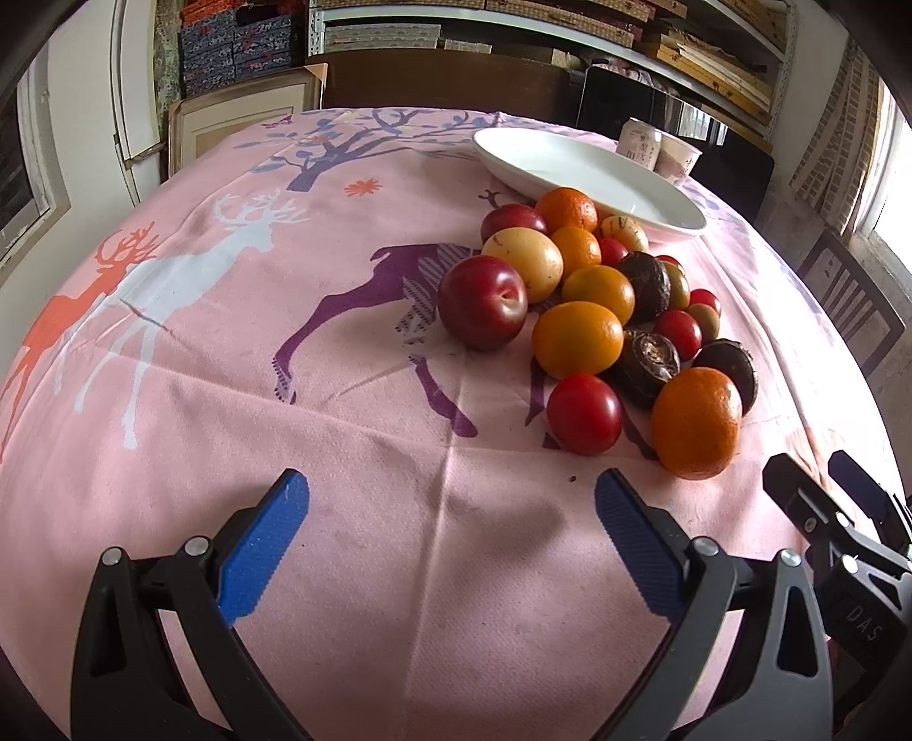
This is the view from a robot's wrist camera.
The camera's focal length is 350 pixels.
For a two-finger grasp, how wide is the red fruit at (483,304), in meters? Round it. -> Maybe 0.04 meters.
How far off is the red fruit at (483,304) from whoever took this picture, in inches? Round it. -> It's 5 inches away.
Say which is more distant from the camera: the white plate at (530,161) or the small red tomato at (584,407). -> The white plate sits farther back.
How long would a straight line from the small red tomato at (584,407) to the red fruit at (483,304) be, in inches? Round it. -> They're about 2 inches apart.
